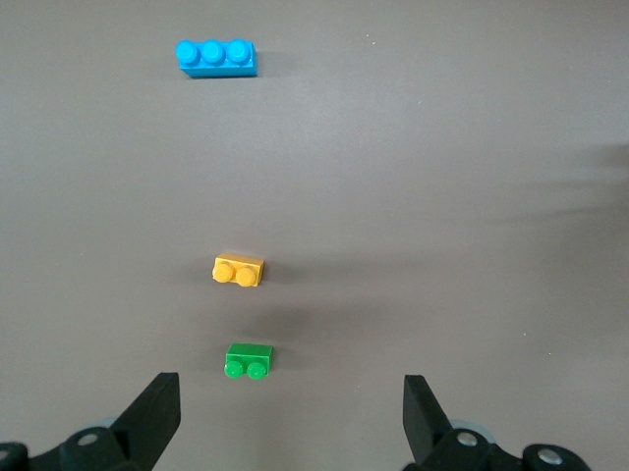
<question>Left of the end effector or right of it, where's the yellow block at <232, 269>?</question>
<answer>left</answer>
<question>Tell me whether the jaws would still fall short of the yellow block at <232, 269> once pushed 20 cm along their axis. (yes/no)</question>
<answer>yes</answer>
